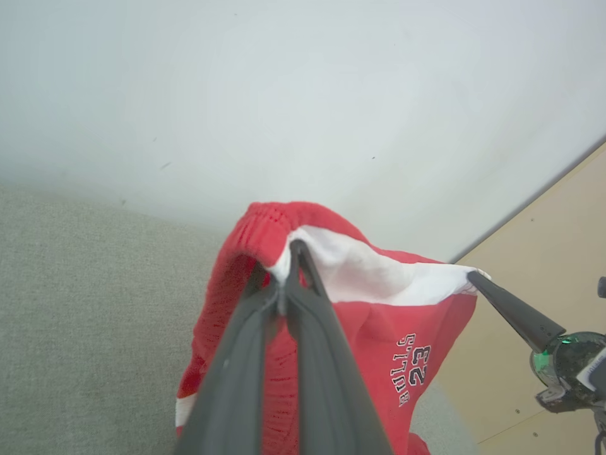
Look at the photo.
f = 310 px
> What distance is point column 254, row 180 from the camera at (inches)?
23.4
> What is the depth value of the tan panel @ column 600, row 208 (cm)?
95.3
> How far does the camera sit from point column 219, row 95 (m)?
0.462
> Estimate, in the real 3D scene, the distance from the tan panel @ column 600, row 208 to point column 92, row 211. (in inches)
51.1
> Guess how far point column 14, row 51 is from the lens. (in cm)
30.9
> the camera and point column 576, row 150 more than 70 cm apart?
Yes.
